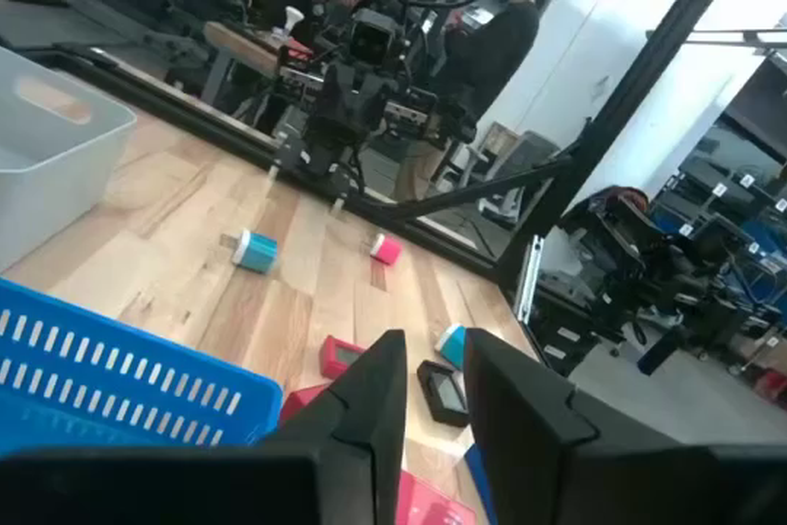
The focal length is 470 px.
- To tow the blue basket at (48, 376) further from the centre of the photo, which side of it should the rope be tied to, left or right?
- Left.
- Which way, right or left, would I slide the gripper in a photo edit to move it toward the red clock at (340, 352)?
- Left.
